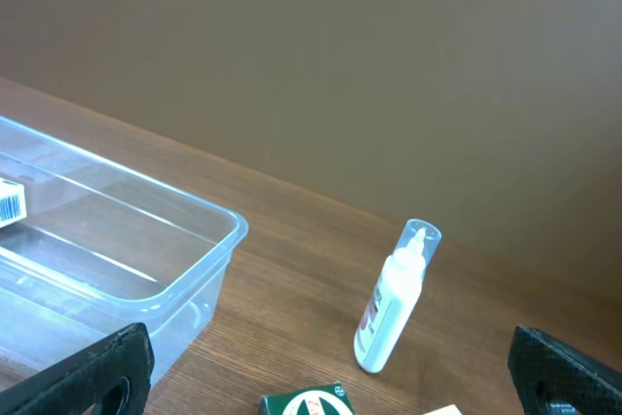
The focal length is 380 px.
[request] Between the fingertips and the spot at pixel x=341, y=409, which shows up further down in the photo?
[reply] the spot at pixel x=341, y=409
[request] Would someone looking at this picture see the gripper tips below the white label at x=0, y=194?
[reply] yes
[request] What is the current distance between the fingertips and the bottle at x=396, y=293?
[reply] 208 mm
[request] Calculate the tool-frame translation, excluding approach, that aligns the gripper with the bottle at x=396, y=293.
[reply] 43 mm right / 114 mm down
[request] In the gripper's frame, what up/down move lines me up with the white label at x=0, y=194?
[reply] 50 mm down
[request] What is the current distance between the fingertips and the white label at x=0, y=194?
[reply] 364 mm
